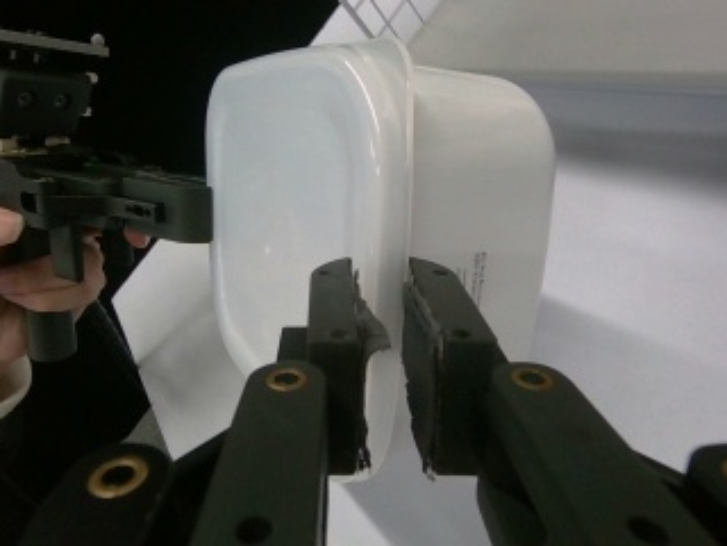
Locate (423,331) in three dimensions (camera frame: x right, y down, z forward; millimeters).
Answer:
(10, 10, 84)

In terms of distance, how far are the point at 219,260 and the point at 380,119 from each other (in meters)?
0.127

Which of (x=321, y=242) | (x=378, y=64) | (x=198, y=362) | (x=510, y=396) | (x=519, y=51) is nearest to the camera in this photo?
(x=510, y=396)

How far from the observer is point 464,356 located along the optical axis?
2.96 inches

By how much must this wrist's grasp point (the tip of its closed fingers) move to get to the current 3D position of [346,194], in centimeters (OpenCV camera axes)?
(-0.7, -2.6, 1.1)

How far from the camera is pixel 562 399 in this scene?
0.067m

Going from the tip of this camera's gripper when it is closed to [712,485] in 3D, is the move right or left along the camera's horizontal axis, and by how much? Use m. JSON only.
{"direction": "right", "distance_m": 0.035}

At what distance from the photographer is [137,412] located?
1.437 m

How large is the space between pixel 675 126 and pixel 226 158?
0.190 metres

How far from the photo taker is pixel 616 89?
243 millimetres

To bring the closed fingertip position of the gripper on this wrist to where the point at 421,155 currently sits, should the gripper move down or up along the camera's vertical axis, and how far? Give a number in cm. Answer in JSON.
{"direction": "up", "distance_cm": 3.5}

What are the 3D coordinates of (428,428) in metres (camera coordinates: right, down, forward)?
(0.010, 0.025, 0.080)

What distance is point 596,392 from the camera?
0.183 meters

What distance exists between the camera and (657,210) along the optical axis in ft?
0.667

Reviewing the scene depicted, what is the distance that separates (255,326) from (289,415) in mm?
136

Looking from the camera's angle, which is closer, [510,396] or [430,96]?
[510,396]

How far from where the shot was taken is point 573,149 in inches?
9.60

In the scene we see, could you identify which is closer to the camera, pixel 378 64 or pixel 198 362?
pixel 378 64

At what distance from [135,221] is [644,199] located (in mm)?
212

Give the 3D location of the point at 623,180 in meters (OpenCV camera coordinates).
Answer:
(0.112, -0.040, 0.219)

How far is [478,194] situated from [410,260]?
0.126ft

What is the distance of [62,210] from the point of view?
187 millimetres

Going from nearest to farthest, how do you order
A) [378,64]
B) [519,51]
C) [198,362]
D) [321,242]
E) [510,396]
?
[510,396], [378,64], [321,242], [519,51], [198,362]

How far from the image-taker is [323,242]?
0.483 feet

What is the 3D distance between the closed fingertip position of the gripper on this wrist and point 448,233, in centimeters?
3.3

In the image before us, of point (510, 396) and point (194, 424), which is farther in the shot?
point (194, 424)
